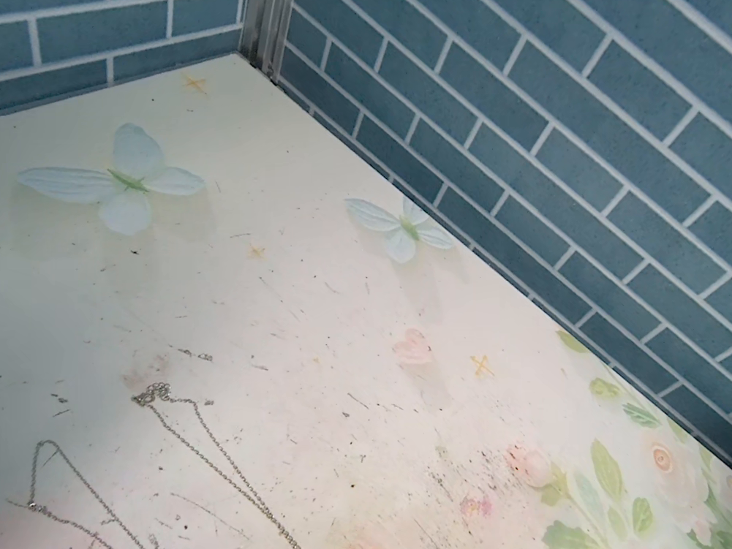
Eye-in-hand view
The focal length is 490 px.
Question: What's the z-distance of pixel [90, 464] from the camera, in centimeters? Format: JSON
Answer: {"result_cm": 28}

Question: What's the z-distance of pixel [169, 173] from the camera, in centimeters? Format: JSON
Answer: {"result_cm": 43}

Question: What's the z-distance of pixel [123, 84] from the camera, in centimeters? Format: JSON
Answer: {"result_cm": 47}

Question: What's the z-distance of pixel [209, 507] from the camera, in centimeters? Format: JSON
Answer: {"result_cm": 29}

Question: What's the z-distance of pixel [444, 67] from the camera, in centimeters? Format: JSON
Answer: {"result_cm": 50}

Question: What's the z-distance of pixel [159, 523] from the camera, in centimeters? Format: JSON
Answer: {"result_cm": 27}

